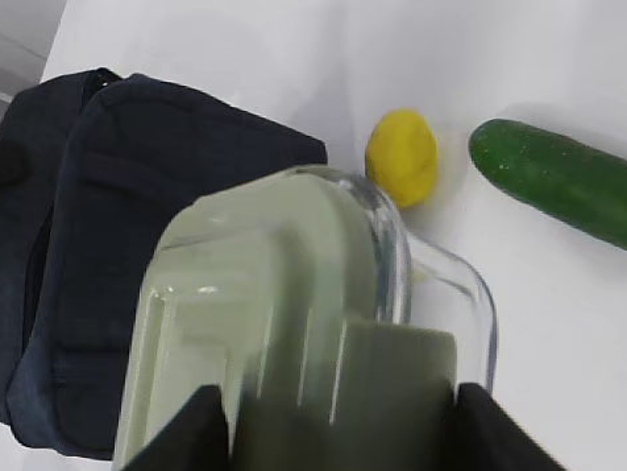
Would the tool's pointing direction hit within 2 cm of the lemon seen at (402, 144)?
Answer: No
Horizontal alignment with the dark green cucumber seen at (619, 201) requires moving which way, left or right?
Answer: Right
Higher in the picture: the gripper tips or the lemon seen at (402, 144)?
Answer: The lemon seen at (402, 144)
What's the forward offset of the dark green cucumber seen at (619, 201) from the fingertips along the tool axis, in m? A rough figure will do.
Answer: 0.22 m
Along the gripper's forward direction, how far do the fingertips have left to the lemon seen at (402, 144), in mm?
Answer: 326 mm
